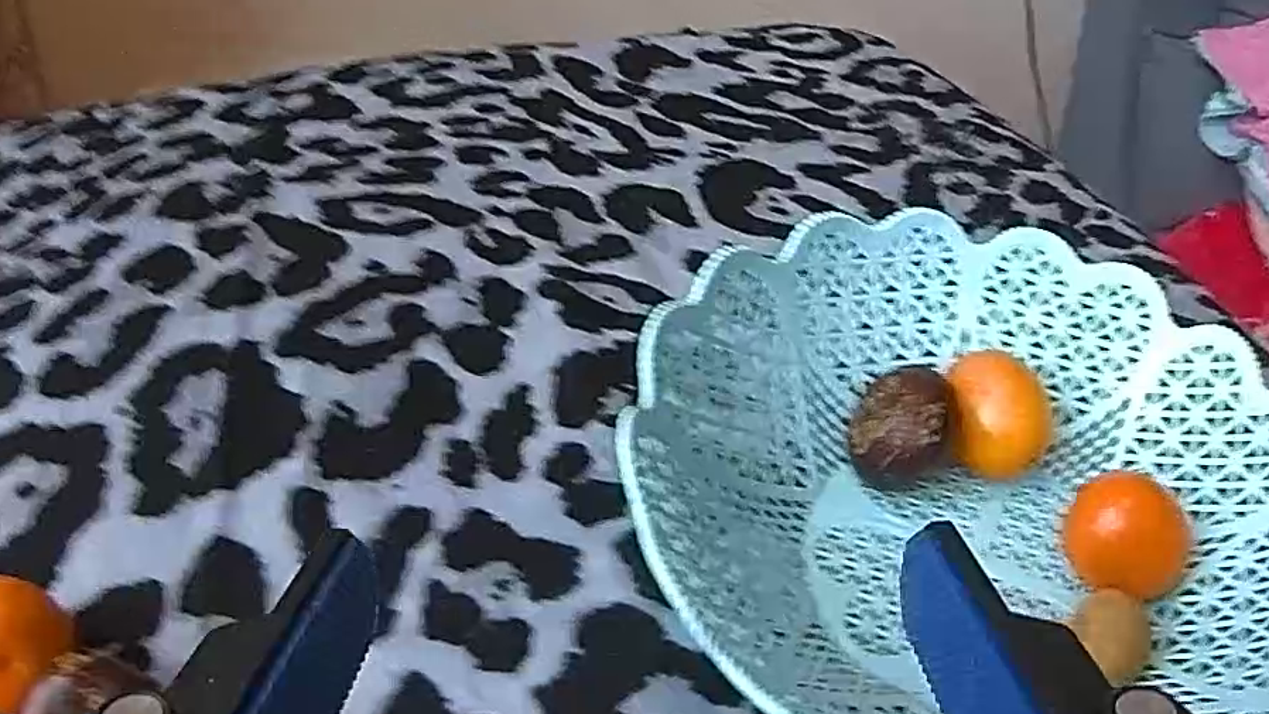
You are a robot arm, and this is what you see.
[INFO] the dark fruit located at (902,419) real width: 33 mm
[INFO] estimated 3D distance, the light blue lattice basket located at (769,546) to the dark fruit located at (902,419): 55 mm
